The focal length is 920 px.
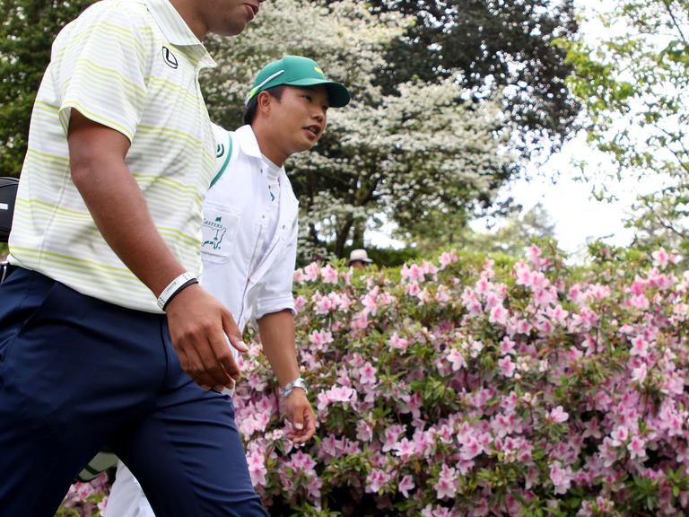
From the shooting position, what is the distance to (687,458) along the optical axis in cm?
403

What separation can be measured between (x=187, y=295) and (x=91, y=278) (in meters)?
0.29

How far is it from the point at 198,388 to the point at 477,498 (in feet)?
7.10

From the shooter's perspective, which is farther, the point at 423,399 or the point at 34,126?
the point at 423,399

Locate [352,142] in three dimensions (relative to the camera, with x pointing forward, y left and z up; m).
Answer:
(18.35, -0.15, 2.33)

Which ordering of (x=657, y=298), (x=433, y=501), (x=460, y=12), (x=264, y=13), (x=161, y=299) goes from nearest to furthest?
(x=161, y=299), (x=433, y=501), (x=657, y=298), (x=264, y=13), (x=460, y=12)

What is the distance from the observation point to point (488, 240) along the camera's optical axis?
33164 millimetres

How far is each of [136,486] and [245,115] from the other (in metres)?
1.36

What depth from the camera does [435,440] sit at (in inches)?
154

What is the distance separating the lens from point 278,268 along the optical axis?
320 centimetres

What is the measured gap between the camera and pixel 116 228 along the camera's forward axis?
1.72 m

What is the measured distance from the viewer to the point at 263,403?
414 centimetres

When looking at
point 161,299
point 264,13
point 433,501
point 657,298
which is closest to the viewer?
point 161,299

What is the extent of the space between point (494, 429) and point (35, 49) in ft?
57.9

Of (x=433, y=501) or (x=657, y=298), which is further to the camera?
(x=657, y=298)

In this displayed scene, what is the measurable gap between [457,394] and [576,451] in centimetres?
57

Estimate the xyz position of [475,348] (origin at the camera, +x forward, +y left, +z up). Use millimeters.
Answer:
(4102, -584, -402)

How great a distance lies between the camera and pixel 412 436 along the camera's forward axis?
13.7ft

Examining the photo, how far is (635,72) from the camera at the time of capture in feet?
21.5

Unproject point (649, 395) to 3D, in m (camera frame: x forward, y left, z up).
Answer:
(4.11, -1.37, -0.61)

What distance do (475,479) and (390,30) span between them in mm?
16546

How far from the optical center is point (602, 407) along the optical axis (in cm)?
407

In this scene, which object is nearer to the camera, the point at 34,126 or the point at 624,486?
the point at 34,126
